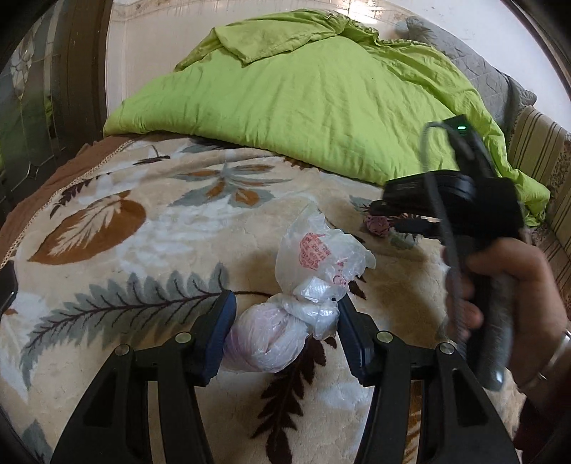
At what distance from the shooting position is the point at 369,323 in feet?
0.275

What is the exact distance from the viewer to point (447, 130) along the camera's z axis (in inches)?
4.99

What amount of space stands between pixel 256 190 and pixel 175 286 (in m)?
0.168

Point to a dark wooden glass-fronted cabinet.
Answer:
[54,107]

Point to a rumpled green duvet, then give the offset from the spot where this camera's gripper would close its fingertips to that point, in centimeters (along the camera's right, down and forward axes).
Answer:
(303,100), offset (3.5, -28.1, 20.8)

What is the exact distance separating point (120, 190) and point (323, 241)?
26.7 centimetres

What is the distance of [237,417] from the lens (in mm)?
95

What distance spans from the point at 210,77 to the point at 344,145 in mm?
285

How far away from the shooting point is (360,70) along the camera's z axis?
0.365 m

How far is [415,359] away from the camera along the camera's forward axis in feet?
0.198

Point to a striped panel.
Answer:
(542, 150)

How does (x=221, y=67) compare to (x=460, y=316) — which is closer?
(x=460, y=316)

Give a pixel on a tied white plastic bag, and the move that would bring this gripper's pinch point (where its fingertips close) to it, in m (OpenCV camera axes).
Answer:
[266,343], offset (-0.007, 0.008, -0.048)

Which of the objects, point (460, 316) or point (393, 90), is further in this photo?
point (393, 90)

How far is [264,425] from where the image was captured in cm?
9.4

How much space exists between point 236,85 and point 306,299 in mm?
396

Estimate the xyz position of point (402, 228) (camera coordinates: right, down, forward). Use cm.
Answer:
(13.9, -1.2, 23.3)

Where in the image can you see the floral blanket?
(143, 257)

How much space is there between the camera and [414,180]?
131mm

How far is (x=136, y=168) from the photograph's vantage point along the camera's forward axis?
0.263 metres

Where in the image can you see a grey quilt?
[475, 68]

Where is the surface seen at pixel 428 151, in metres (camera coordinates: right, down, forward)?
(0.316, -0.192, 0.382)

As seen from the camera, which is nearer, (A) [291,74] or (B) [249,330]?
(B) [249,330]
